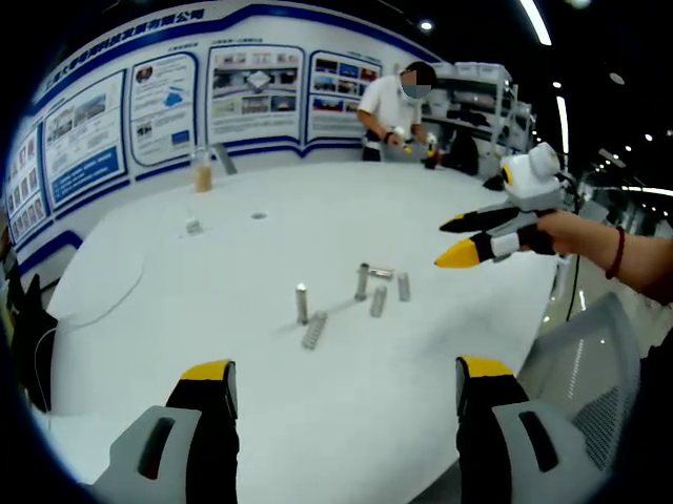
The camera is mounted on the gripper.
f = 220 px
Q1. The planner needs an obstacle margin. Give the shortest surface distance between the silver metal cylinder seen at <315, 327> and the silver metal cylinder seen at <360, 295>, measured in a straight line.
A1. 5 cm

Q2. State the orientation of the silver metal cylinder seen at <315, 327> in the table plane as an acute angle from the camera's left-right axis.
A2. 75 degrees

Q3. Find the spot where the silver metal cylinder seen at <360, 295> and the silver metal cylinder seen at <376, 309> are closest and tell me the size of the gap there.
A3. 1 cm

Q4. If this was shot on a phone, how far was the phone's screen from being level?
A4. 57 degrees

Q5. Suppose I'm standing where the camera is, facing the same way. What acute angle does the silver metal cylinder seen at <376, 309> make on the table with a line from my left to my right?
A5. 72 degrees

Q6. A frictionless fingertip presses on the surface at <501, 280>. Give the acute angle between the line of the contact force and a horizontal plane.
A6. 90 degrees

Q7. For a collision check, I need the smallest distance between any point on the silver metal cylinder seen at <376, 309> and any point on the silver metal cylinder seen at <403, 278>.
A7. 2 cm

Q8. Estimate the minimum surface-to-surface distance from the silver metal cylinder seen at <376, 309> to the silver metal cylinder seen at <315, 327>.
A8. 6 cm

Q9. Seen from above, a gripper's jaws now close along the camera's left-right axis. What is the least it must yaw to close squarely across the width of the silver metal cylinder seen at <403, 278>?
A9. 10 degrees

